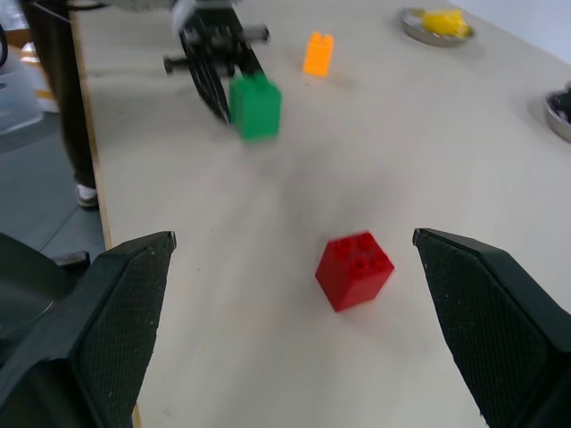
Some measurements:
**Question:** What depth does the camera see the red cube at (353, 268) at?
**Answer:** The distance from the camera to the red cube at (353, 268) is 19.9 centimetres.

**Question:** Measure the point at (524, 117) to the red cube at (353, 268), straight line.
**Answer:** The distance separating the point at (524, 117) and the red cube at (353, 268) is roughly 40.4 centimetres.

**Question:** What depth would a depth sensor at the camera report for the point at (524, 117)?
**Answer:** The range from the camera to the point at (524, 117) is 45.1 centimetres.

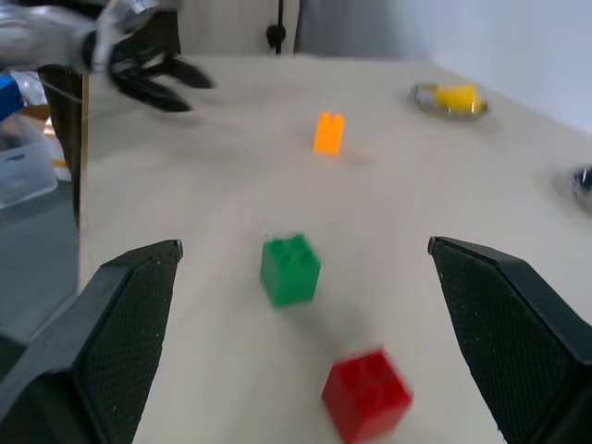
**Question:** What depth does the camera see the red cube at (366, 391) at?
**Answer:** The distance from the camera to the red cube at (366, 391) is 17.4 centimetres.

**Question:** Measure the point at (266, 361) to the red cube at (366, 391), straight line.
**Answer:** The distance separating the point at (266, 361) and the red cube at (366, 391) is roughly 7.0 centimetres.

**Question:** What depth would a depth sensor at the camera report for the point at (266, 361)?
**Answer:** The range from the camera to the point at (266, 361) is 22.2 centimetres.

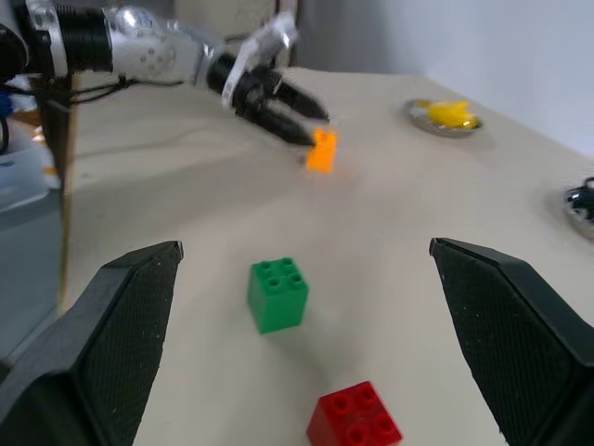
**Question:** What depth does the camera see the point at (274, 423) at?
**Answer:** The distance from the camera to the point at (274, 423) is 20.1 centimetres.

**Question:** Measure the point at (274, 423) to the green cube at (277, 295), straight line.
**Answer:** The distance separating the point at (274, 423) and the green cube at (277, 295) is roughly 7.2 centimetres.

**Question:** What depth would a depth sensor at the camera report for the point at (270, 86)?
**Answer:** The range from the camera to the point at (270, 86) is 41.2 centimetres.

